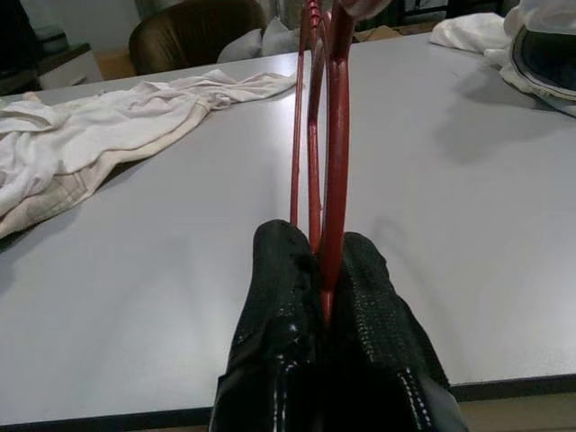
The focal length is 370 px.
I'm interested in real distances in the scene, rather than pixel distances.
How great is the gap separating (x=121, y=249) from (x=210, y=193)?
88mm

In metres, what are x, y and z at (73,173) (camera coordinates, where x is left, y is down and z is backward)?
(0.209, -0.036, -0.335)

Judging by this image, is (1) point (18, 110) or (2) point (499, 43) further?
(2) point (499, 43)

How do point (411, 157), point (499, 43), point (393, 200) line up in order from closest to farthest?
point (393, 200), point (411, 157), point (499, 43)

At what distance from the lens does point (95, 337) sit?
0.203m

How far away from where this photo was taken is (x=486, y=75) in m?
0.473

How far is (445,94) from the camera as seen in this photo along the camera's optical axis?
440mm

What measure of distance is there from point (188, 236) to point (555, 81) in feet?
1.266

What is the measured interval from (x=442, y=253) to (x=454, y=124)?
0.656ft

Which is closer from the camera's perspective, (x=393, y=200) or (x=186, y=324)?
(x=186, y=324)

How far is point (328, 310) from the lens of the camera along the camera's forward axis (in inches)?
2.72

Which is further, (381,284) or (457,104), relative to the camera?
(457,104)

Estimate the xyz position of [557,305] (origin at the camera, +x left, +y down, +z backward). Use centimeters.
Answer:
(-13.6, 4.9, -18.9)

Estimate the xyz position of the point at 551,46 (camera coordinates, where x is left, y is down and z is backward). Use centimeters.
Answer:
(-25.2, -16.3, -36.0)

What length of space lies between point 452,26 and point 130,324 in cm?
65.2

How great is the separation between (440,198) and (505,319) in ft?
0.365

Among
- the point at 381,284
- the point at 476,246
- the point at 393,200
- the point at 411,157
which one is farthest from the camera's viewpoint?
the point at 411,157

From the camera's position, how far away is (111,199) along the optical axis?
0.336 m

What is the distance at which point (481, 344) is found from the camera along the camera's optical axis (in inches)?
6.91

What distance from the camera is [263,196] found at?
30.5 cm

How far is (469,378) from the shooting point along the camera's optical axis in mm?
163

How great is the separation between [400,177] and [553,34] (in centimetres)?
22.3

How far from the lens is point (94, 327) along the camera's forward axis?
209mm
